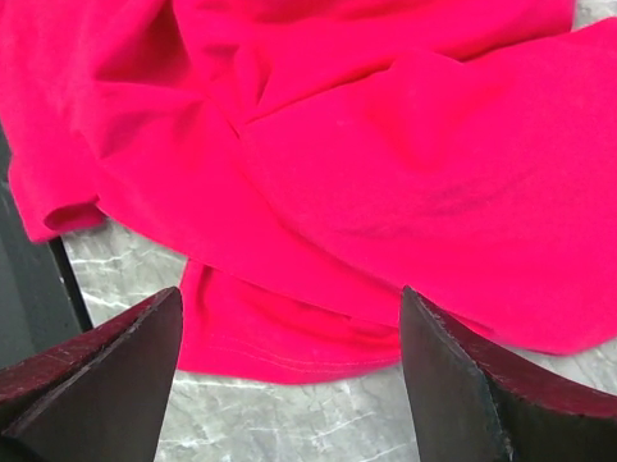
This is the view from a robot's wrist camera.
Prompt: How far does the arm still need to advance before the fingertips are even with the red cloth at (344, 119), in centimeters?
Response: 11 centimeters.

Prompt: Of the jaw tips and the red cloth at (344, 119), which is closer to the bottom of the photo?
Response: The jaw tips.

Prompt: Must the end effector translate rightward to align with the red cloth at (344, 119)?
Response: Yes.

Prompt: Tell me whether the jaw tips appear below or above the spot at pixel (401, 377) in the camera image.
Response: Above.

